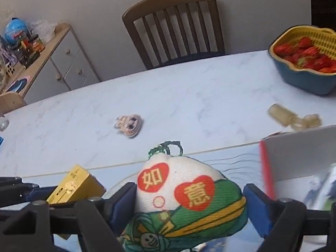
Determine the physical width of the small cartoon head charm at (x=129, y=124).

around 0.06 metres

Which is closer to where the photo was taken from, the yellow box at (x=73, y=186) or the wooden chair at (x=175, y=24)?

the yellow box

